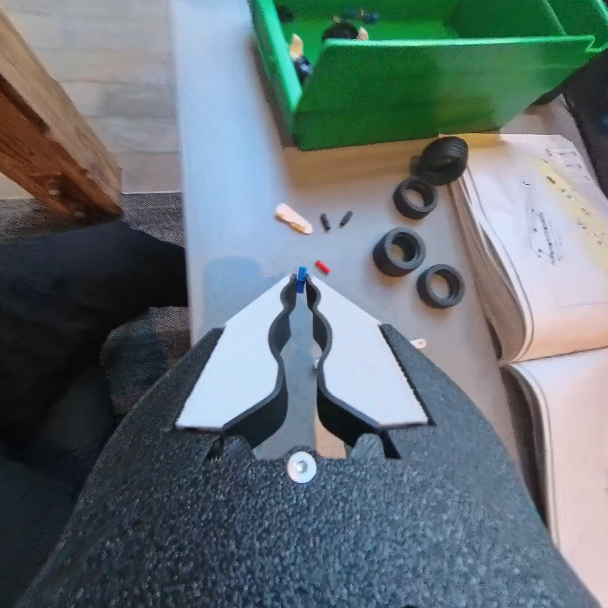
Input: Between the spot at pixel column 590, row 385 and the spot at pixel column 115, row 18, what's closest to the camera?
Output: spot at pixel column 590, row 385
Input: what depth is the small red peg located at column 322, row 266 at
(in mm) Number only.
Output: 236
Input: Which is at less depth: the spot at pixel column 83, row 160 or the green box located at column 427, row 98?
Output: green box located at column 427, row 98
